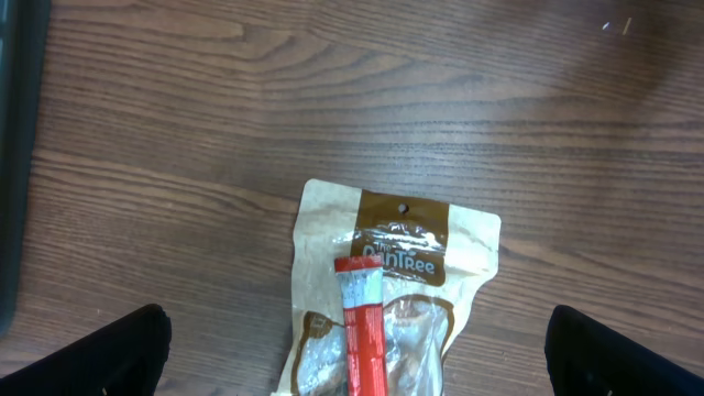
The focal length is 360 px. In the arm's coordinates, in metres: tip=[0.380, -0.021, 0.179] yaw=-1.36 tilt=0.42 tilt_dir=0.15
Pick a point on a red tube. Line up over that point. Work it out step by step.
Red tube: pixel (360, 271)
Going straight down, the gripper lands at: (345, 238)
Error right in the picture ≈ 0.011 m
Error up in the picture ≈ -0.022 m
Picture right, in the arm's axes = (cos(yaw), sin(yaw)) = (cos(-1.36), sin(-1.36)) = (0.209, -0.978)
Picture up, in the arm's axes = (-sin(yaw), cos(yaw)) = (0.978, 0.209)
Move = error right * picture right + error up * picture up = 0.011 * (0.209, -0.978) + (-0.022) * (0.978, 0.209) = (-0.019, -0.015) m
Goal = tip + move = (0.380, -0.021) + (-0.019, -0.015) = (0.361, -0.036) m
Distance to move = sqrt((-0.019)^2 + (-0.015)^2) = 0.024 m
Lined up before moving (within 0.02 m)? 0.024 >= 0.02, so no
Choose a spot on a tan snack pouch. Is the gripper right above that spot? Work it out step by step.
Tan snack pouch: pixel (433, 238)
Going straight down, the gripper lands at: (345, 238)
Error right in the picture ≈ 0.066 m
Error up in the picture ≈ -0.001 m
Picture right, in the arm's axes = (cos(yaw), sin(yaw)) = (cos(-1.36), sin(-1.36)) = (0.209, -0.978)
Picture up, in the arm's axes = (-sin(yaw), cos(yaw)) = (0.978, 0.209)
Move = error right * picture right + error up * picture up = 0.066 * (0.209, -0.978) + (-0.001) * (0.978, 0.209) = (0.013, -0.065) m
Goal = tip + move = (0.380, -0.021) + (0.013, -0.065) = (0.393, -0.086) m
Distance to move = sqrt(0.013^2 + (-0.065)^2) = 0.066 m
Lined up (within 0.02 m)? 0.066 >= 0.02, so no
